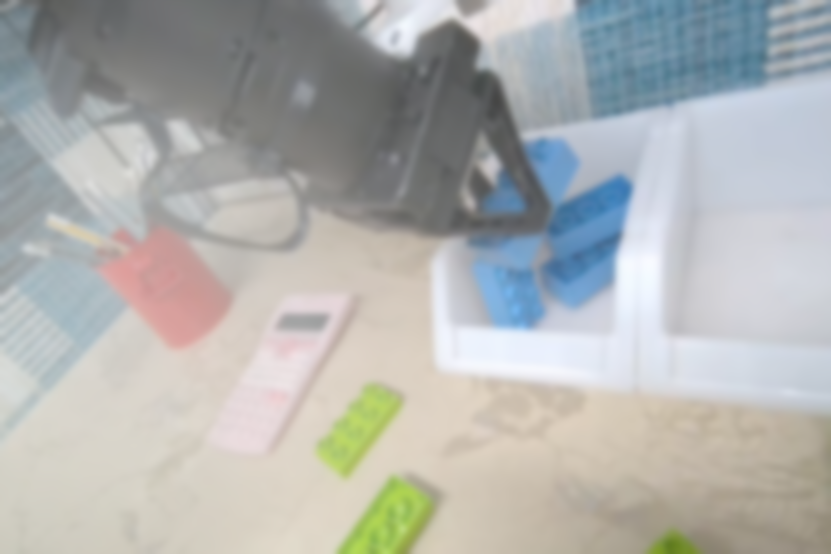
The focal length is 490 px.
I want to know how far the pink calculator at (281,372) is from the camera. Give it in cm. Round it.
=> It's roughly 41 centimeters from the lens.
